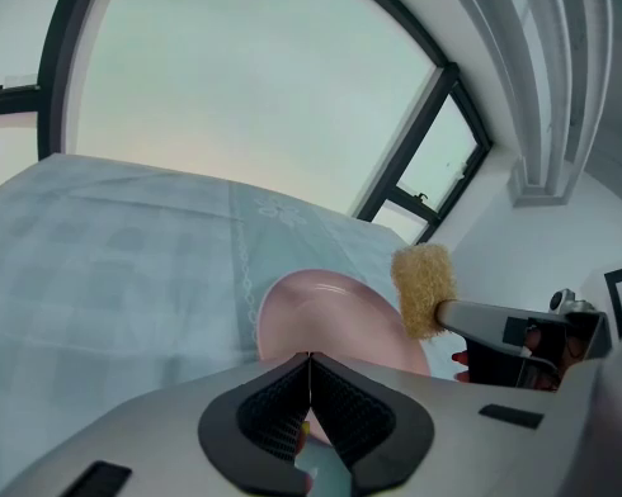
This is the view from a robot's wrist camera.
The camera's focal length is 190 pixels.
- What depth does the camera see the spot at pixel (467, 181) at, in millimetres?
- 1318 mm.
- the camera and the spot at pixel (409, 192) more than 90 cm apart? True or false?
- True.
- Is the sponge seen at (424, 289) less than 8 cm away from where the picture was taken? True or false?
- False.
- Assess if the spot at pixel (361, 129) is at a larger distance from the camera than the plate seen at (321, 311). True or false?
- True.
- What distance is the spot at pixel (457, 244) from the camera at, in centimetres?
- 139.1 cm.
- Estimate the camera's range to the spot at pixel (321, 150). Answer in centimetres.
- 89.4 cm.
